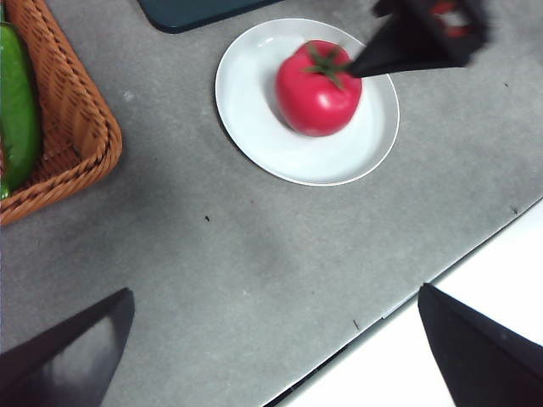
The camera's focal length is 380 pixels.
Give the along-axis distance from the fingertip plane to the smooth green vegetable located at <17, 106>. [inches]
About 7.8in, forward only.

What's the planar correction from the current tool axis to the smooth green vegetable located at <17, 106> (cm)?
It's 20.1cm to the left and 3.7cm up.

